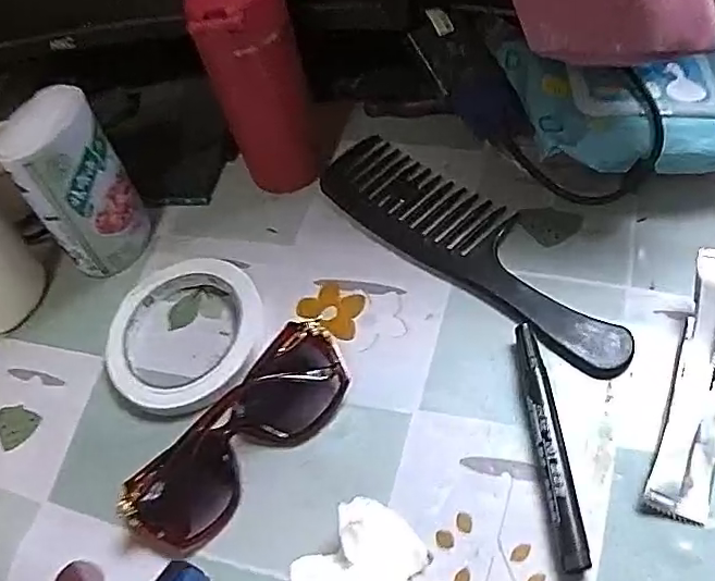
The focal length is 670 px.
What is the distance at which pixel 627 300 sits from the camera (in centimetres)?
35.6

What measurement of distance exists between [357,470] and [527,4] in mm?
265

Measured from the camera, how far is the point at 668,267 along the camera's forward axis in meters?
0.365

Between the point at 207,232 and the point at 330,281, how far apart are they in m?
0.104

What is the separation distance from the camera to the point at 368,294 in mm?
392

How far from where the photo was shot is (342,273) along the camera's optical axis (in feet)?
1.328

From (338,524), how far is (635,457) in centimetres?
15.0

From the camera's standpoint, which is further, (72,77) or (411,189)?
(72,77)

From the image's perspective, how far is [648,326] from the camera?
1.129ft

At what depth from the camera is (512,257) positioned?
1.271 feet

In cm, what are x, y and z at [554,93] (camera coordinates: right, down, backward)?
(11.5, -12.3, -38.7)

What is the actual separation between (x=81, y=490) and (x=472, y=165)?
12.43 inches

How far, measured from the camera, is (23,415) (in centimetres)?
39.5

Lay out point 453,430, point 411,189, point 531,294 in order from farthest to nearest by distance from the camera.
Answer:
point 411,189
point 531,294
point 453,430

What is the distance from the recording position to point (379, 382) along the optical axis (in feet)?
1.169

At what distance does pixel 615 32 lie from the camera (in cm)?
31.1

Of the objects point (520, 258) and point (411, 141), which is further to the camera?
point (411, 141)

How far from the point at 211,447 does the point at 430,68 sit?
247 mm

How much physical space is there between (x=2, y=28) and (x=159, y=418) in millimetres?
326

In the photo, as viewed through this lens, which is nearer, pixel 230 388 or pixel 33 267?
pixel 230 388

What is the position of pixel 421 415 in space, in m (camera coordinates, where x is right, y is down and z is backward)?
(0.032, 0.064, -0.340)

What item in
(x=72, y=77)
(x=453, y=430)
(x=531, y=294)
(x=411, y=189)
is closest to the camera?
(x=453, y=430)

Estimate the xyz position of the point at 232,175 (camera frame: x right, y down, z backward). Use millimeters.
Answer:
(-91, -83, -476)
